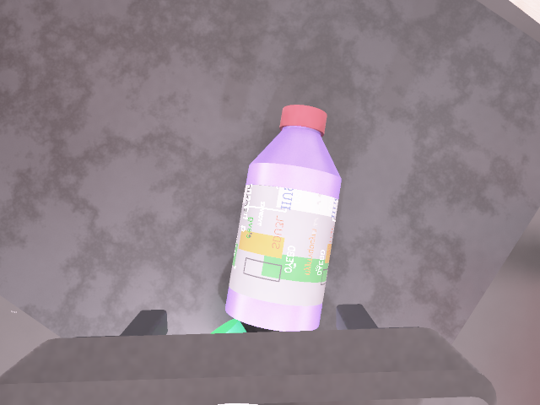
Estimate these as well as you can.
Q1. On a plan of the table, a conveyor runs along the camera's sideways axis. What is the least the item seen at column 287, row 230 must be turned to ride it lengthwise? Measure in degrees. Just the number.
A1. 81

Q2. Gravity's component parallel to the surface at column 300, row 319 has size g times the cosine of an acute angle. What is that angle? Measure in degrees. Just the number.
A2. 60

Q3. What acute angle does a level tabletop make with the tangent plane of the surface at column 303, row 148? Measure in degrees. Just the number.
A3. 34

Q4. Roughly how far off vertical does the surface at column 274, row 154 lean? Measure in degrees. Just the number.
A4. 42

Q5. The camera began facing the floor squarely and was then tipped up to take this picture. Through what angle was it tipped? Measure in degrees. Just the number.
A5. 3

